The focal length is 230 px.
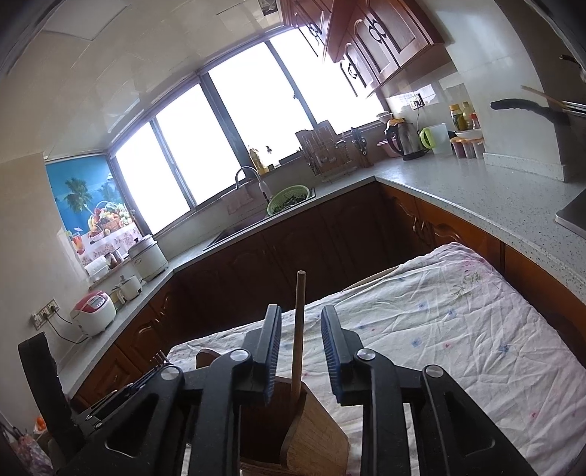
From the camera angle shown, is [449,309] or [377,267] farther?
[377,267]

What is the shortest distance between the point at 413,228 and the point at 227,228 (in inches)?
56.90

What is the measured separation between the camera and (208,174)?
6.531ft

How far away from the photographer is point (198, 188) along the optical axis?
2041 millimetres

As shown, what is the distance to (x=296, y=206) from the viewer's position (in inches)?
50.78

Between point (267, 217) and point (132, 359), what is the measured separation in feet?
3.78

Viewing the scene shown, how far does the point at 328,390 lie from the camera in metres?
0.27

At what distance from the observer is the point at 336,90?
166.1 centimetres

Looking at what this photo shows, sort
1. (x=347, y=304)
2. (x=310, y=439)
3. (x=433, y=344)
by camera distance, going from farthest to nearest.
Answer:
(x=347, y=304) > (x=433, y=344) > (x=310, y=439)

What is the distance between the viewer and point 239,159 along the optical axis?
1.91 metres

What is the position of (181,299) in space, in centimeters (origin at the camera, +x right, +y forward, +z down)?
(-77.0, 141.2, 41.1)

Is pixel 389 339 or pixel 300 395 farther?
pixel 389 339

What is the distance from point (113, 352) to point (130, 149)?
2.09 metres

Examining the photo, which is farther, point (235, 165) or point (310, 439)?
point (235, 165)

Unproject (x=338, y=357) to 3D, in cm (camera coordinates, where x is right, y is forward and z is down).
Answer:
(1.6, 7.5, 4.3)

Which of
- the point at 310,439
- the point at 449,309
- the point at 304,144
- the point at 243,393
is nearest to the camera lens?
the point at 243,393

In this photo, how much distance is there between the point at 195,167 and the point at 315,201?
4.469ft

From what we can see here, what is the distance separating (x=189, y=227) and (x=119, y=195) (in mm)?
987

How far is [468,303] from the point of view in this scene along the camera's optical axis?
267 mm

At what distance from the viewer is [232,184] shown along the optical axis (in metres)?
1.97

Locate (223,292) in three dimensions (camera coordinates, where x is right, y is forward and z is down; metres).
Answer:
(-0.469, 1.476, 0.364)

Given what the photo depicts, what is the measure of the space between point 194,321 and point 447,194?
5.261ft

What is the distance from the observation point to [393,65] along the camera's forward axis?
765 mm
